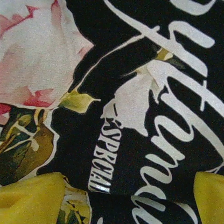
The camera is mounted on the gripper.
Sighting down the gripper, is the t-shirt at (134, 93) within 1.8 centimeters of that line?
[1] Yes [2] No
2
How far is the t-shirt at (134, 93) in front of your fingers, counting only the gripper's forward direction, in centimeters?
0.9 centimeters
